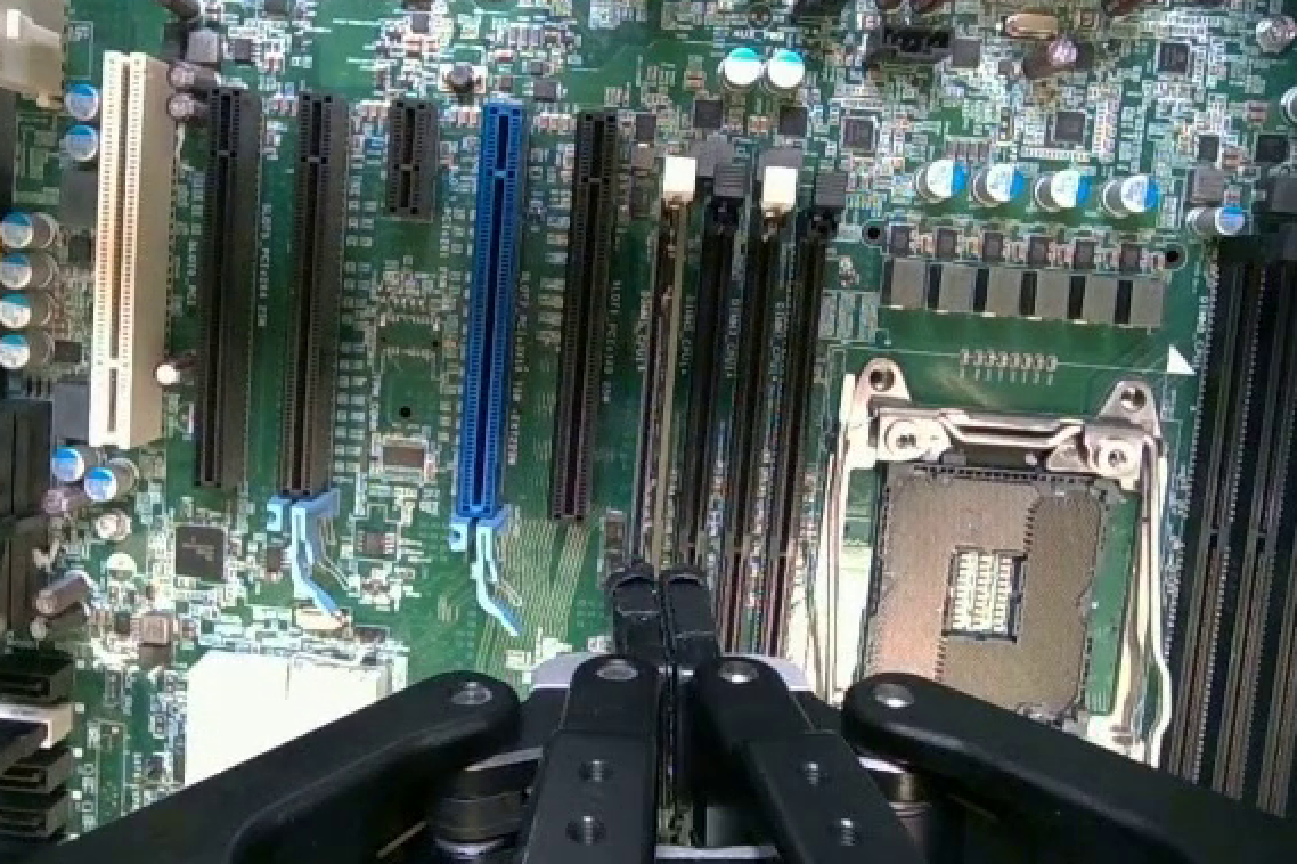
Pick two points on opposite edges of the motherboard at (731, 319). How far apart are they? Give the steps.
Real span ≈ 27.2 cm
Endpoints: (6, 364), (1216, 289)
Apparent span = √((1216 − 6)² + (364 − 289)²) = 1212 px
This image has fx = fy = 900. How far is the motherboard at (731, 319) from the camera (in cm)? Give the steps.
Depth = focal length × real span ÷ apparent span = 900 × 27.2 ÷ 1212 = 20.2 cm
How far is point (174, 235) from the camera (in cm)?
20.5
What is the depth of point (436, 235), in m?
0.204
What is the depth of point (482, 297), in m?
0.197
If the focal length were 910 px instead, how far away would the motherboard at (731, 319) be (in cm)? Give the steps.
Depth = focal length × real span ÷ apparent span = 910 × 27.2 ÷ 1212 = 20.4 cm
